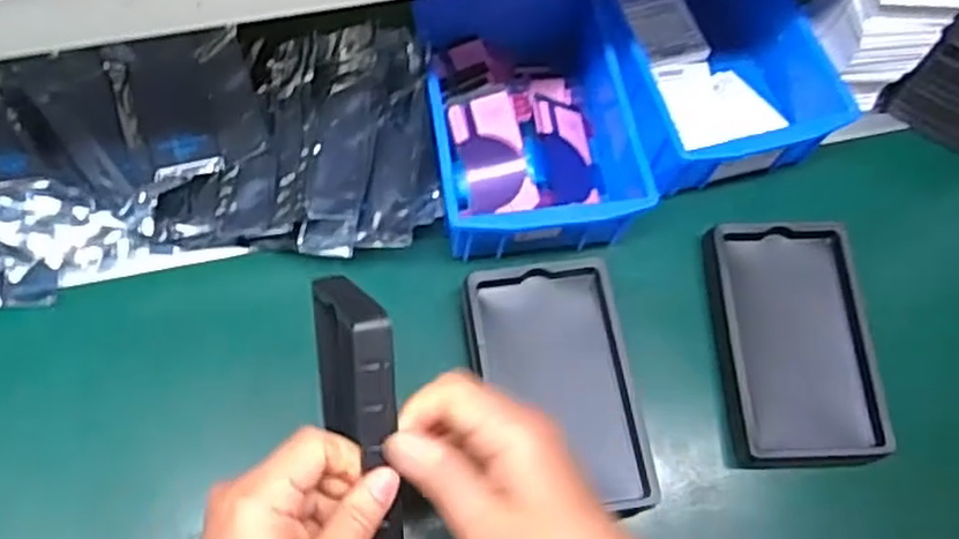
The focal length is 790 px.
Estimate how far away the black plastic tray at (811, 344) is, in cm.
52.5
